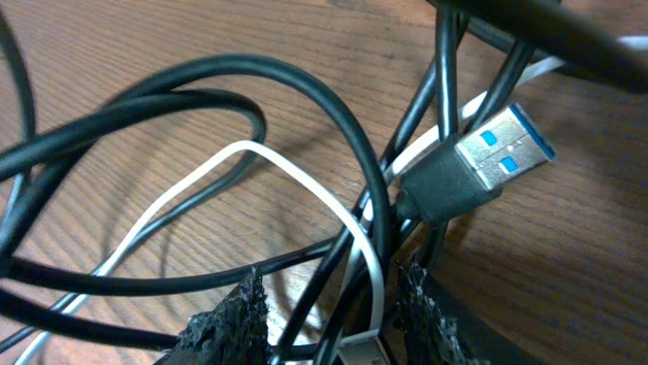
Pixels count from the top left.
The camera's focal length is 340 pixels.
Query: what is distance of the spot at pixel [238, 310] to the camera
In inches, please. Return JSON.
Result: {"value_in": 3.0}
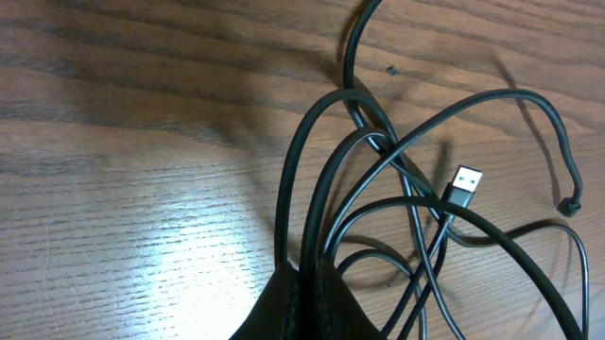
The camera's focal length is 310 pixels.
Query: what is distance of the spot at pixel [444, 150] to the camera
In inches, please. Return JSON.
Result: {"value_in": 7.3}
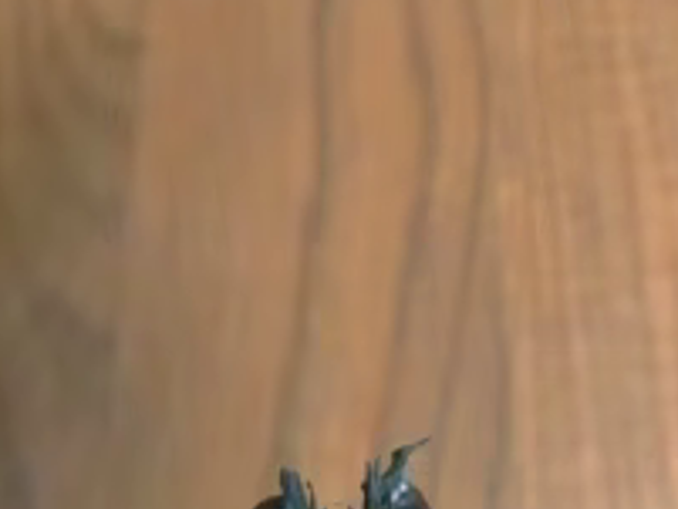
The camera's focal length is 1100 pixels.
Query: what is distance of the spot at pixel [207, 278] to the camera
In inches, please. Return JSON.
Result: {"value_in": 11.0}
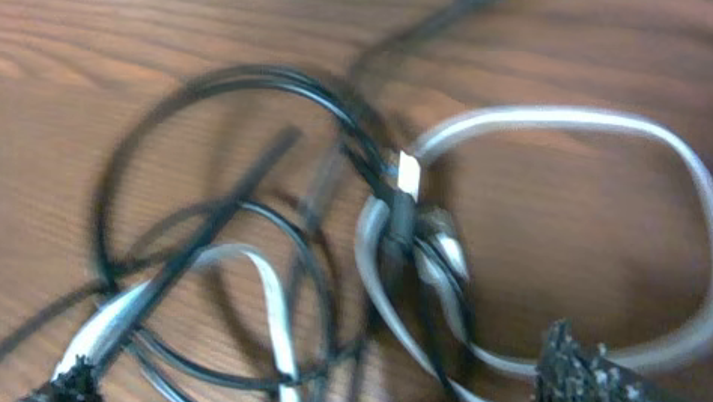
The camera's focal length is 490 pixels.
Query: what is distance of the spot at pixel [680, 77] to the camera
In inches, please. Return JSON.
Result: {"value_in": 7.4}
